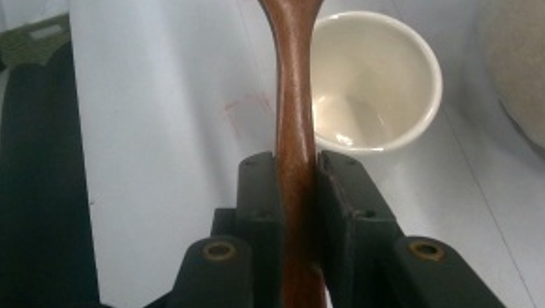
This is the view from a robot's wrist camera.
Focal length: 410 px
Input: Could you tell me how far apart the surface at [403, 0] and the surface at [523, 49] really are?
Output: 95mm.
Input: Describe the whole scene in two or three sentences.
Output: A dark two-fingered gripper holds a long brown handle upright in the view, above a pale work surface. A cream-white cup sits just behind the handle, and part of a rounded, light-coloured object shows at the right edge. Off the left side of the surface there is a dark area, with something greenish in the top corner.
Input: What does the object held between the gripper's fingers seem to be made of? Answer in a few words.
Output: Smooth, polished wood
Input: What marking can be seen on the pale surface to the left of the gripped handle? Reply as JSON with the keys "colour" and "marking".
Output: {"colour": "red", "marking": "faint thin lines forming part of a box-like outline"}
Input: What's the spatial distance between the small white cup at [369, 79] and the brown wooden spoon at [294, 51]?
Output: 108mm.
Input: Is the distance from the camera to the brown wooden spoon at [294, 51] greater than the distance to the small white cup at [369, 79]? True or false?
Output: False.
